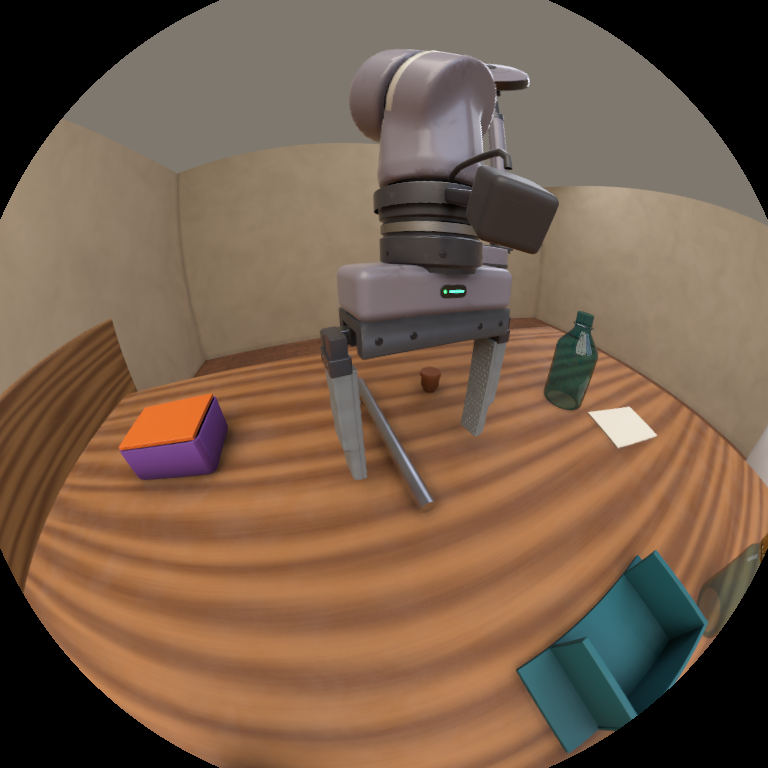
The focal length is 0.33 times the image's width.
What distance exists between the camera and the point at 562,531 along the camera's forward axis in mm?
153

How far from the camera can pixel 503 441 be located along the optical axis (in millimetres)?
260

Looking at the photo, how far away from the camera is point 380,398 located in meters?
0.345

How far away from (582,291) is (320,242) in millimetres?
3547

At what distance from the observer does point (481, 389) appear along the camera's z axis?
209 mm

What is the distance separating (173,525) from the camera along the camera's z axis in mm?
156

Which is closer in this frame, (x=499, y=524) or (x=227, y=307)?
(x=499, y=524)

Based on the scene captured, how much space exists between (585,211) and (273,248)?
13.386 ft

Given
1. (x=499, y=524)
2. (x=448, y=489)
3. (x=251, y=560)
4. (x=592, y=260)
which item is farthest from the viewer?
(x=592, y=260)

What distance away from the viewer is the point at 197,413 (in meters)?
0.226

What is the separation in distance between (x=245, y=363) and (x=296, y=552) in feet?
8.573

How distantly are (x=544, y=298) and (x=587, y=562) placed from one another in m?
4.394

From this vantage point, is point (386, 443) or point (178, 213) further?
point (178, 213)

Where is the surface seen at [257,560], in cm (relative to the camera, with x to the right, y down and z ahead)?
(-10.0, 14.0, 14.7)

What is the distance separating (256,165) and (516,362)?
2.990 m

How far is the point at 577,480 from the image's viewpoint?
19.6 cm

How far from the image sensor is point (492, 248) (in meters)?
0.545

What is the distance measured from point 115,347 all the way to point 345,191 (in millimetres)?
2548

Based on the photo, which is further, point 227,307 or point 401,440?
point 227,307

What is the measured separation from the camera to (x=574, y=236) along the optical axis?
2.455 metres

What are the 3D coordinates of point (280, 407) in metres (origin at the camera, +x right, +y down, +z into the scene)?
(-0.145, 0.033, 0.331)

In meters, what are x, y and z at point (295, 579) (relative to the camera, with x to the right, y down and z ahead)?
(-0.065, 0.144, 0.138)

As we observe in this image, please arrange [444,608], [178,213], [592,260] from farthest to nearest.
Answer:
[592,260]
[178,213]
[444,608]
